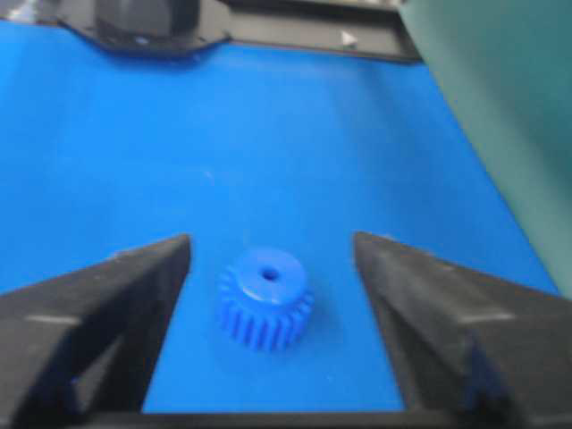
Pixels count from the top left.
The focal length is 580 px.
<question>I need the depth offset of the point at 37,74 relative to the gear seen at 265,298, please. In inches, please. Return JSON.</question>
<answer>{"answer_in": 9.6}</answer>
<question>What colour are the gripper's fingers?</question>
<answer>Dark grey or black</answer>
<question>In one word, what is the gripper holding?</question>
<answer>Nothing</answer>
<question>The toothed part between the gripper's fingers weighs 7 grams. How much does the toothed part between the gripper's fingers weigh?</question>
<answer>It weighs 7 grams.</answer>
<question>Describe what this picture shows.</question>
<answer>A small blue toothed gear with a hole in its top sits on a blue surface between the two dark, open fingers of a gripper.</answer>
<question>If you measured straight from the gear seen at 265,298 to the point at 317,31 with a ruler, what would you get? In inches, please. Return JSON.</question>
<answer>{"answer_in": 21.5}</answer>
